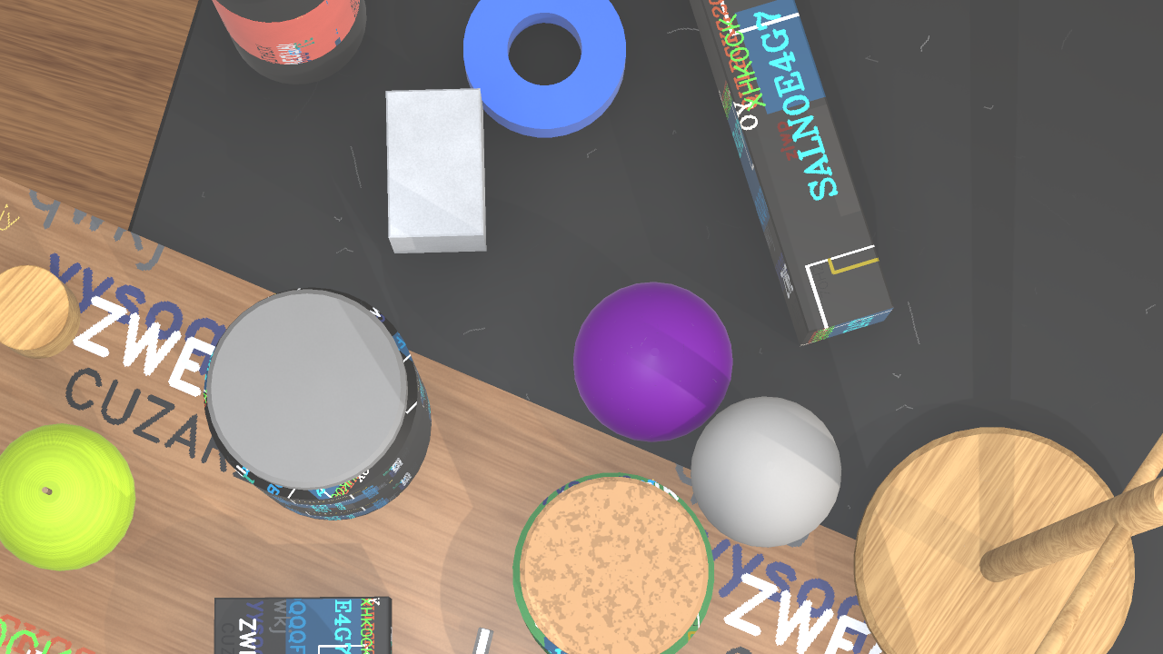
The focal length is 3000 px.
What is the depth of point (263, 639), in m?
1.244
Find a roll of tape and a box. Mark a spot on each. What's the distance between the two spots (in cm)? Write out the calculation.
Roll of tape: at (551, 101), depth ≈ 128.4 cm
Box: at (435, 171), depth ≈ 125.5 cm
Difference in the image plane ≈ 5.7 cm
Depth difference = 128.4 − 125.5 = 2.9 cm
Straight-line distance = √(difference in the image plane² + depth difference²) = √(5.7² + 2.9²) = 6.4 cm
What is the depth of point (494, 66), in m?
1.286
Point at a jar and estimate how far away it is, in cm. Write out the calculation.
Location: (612, 569)
Opposite edges: (513, 563), (713, 563)
Apparent size = 713 − 513 = 200 px
Actual size ≈ 7.7 cm
Distance from the camera = focal length × actual size / apparent size = 3000 × 7.7 / 200 = 115.5 cm
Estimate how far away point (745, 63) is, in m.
1.261
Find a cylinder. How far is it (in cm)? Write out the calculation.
Location: (36, 312)
Opposite edges: (40, 267), (40, 358)
Apparent size = 358 − 267 = 91 px
Actual size ≈ 3.8 cm
Distance from the camera = focal length × actual size / apparent size = 3000 × 3.8 / 91 = 125.3 cm
